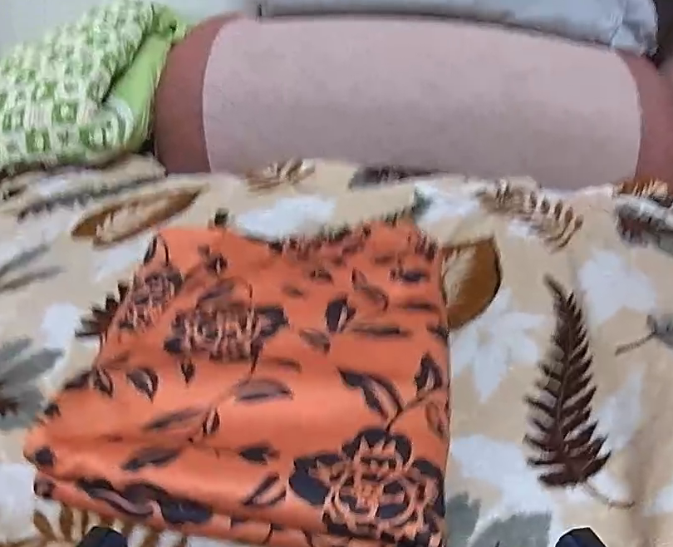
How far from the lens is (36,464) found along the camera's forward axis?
241 mm

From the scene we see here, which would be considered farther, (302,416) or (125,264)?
(125,264)

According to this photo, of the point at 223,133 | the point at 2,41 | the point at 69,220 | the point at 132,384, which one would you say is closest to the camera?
the point at 132,384

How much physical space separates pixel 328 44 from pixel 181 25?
34.9 centimetres

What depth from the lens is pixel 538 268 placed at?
1.585 feet

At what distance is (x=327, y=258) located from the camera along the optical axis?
1.360 ft

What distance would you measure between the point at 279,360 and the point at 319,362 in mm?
25

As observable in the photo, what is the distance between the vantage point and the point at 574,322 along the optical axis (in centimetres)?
41.7

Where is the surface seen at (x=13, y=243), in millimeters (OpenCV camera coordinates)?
(-408, -58, 563)

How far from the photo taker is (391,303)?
36.7 cm

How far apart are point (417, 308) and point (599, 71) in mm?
575

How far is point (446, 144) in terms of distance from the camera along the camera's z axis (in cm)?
69.1

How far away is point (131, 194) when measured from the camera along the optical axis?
649mm

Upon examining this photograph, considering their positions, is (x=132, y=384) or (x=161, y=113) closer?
(x=132, y=384)

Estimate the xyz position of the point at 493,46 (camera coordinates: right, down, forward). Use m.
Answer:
(0.226, -0.344, 0.684)

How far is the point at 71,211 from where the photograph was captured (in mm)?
617

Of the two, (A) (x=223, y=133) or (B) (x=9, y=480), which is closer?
(B) (x=9, y=480)

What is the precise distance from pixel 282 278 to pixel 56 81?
1.771ft

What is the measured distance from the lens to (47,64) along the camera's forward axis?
0.660 metres

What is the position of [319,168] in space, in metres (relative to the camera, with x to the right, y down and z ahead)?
(-0.023, -0.144, 0.691)

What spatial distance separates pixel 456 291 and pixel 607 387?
165mm

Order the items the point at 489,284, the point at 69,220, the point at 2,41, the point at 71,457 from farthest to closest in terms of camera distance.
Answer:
the point at 2,41 > the point at 69,220 > the point at 489,284 > the point at 71,457

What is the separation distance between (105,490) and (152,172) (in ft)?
1.886
